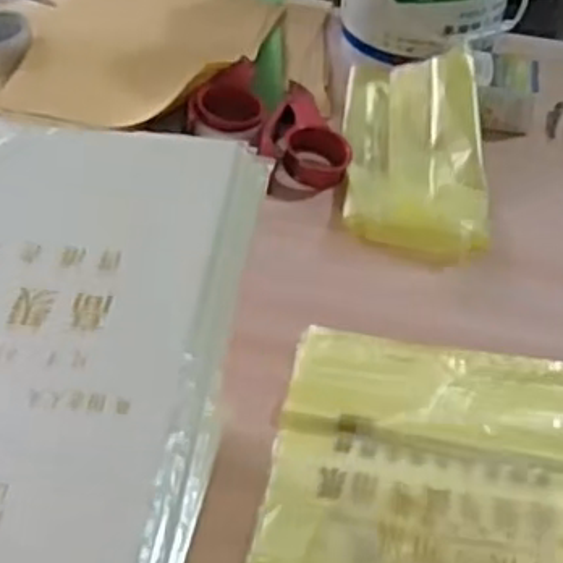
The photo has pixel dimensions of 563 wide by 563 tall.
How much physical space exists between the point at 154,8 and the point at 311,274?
0.503 metres

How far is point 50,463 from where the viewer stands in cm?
39.8

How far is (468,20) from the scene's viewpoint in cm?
116.8

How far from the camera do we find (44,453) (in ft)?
1.319

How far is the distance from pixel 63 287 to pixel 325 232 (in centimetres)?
57.8

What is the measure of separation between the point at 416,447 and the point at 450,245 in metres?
0.263

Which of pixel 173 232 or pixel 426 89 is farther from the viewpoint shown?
pixel 426 89

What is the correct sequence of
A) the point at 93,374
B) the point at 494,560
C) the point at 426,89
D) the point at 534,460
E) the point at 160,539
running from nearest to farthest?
the point at 160,539 → the point at 93,374 → the point at 494,560 → the point at 534,460 → the point at 426,89

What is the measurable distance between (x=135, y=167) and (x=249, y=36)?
757 mm

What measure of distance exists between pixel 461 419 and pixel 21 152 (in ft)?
1.441

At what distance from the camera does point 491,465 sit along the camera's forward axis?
2.517 feet

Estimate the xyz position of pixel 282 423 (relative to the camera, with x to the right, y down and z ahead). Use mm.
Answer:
(1, 121, 789)

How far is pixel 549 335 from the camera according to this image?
106.0 centimetres

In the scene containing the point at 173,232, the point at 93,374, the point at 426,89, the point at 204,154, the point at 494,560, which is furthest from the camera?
the point at 426,89

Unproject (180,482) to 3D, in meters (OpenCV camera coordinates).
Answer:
(-0.044, 0.089, 0.409)

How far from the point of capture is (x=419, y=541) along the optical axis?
68.9cm

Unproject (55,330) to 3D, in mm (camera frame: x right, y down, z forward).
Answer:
(-110, 24, 458)

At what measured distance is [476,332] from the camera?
105.5 cm

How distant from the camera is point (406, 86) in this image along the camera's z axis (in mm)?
1130

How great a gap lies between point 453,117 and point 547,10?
2.014ft

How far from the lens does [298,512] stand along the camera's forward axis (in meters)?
0.729

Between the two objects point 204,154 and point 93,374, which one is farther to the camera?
point 204,154

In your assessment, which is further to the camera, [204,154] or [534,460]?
[534,460]
